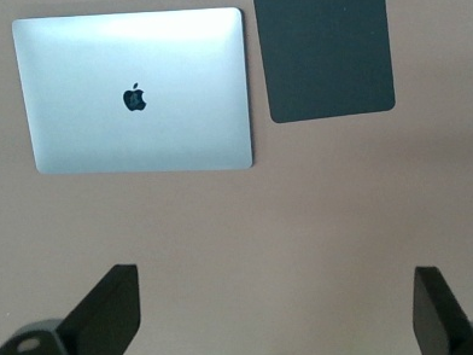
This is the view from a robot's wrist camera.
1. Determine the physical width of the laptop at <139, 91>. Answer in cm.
21 centimeters
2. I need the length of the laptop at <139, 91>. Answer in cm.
31 centimeters
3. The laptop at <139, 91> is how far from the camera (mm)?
617 millimeters
